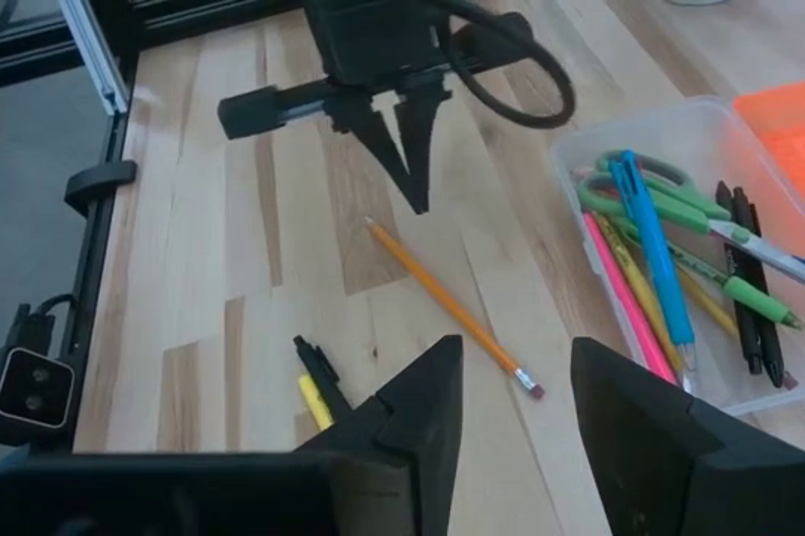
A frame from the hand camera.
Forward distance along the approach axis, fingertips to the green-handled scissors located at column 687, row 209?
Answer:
About 20.9 cm.
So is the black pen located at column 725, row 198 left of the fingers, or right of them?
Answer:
Right.
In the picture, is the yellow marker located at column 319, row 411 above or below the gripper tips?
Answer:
Below.
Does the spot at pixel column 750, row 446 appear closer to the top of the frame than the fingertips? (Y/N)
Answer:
N.
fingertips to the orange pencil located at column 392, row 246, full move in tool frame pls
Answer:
Left by 6.9 cm, down by 5.0 cm and forward by 24.3 cm.
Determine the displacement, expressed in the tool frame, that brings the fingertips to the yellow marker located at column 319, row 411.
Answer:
Left by 10.2 cm, down by 12.3 cm and forward by 14.5 cm.
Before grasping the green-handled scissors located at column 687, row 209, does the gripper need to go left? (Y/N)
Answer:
N.
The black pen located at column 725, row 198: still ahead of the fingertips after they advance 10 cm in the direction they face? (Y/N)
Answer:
Y.
